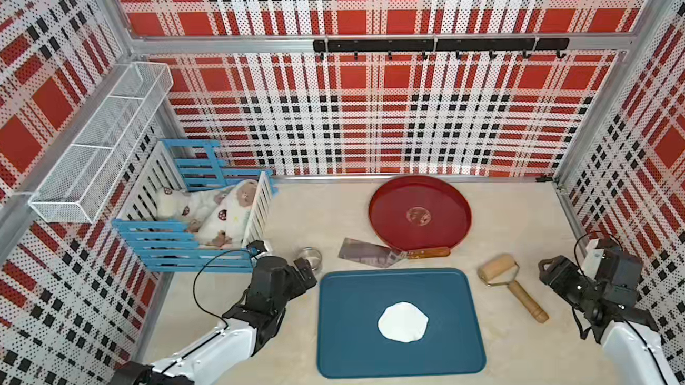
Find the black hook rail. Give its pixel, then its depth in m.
(524, 46), 0.905 m
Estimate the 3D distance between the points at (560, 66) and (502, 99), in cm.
15.7
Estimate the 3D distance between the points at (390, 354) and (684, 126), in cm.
79.7
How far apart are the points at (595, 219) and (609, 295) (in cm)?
55.6
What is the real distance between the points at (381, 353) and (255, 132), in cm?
73.1
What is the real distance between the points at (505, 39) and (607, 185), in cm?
49.5
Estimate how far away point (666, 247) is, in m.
0.854
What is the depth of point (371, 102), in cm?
108.4
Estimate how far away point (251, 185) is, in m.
1.094
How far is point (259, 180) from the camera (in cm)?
110.2
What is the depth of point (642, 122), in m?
0.924
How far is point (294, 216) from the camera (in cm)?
114.0
